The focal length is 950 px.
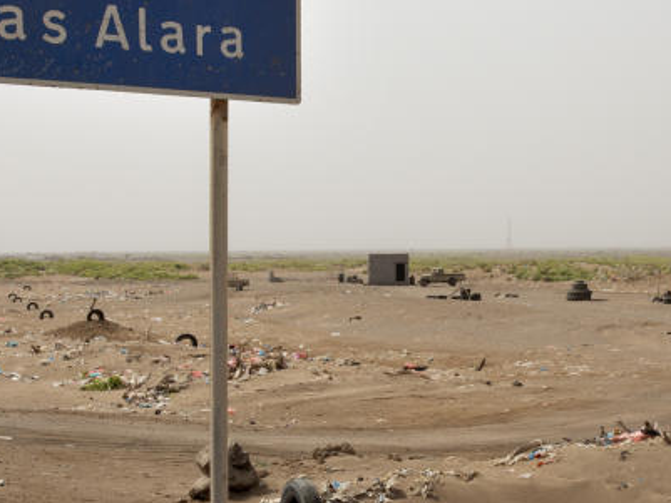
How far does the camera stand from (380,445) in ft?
46.1

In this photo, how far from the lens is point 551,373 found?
21.1 metres

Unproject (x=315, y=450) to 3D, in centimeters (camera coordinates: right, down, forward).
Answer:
(-26, 274, 1307)

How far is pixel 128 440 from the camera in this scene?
13952 millimetres

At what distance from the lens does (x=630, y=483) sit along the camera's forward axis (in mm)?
9894

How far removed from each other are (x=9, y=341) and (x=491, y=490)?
1622 cm

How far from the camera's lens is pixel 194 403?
17.1 meters

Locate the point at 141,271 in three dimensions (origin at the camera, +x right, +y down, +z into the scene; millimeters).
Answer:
(-14559, 1585, 74213)

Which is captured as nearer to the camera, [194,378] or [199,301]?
[194,378]

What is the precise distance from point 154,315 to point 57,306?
6376 mm

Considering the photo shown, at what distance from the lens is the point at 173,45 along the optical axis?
14.9 ft

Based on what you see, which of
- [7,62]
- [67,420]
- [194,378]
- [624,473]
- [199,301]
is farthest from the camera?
[199,301]

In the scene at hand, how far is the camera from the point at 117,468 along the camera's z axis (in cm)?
1221

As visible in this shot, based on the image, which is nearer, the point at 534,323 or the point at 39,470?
the point at 39,470

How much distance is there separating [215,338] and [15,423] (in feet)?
37.9

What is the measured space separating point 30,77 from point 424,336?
24245 millimetres

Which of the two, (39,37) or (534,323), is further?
(534,323)

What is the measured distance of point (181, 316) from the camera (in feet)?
111

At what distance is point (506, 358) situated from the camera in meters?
23.5

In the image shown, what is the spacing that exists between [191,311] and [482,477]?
26619 millimetres

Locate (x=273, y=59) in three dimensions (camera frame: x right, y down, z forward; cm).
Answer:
(-29, -93, 469)

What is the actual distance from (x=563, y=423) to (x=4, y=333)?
644 inches

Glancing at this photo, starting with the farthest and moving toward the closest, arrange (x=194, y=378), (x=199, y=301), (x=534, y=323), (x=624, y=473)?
(x=199, y=301) > (x=534, y=323) > (x=194, y=378) > (x=624, y=473)
